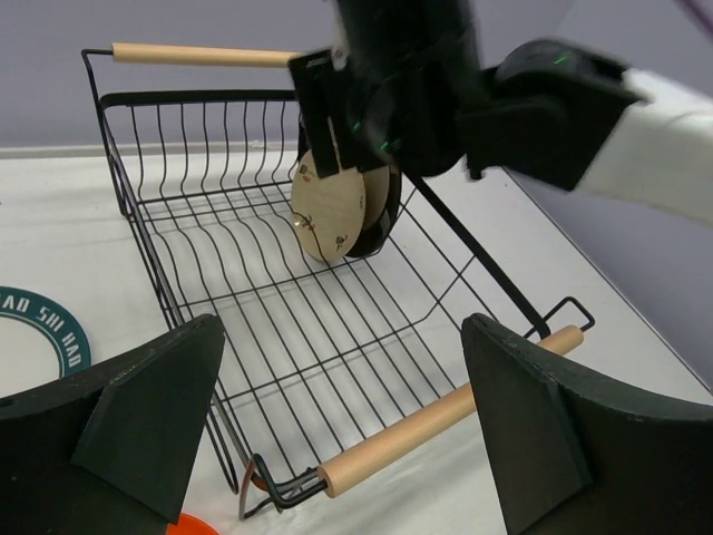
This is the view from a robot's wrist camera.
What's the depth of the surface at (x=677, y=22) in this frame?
The camera is 67.1 centimetres from the surface at (x=677, y=22).

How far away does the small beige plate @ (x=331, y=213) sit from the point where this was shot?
54.8 centimetres from the camera.

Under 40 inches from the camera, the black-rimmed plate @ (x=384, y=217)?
Yes

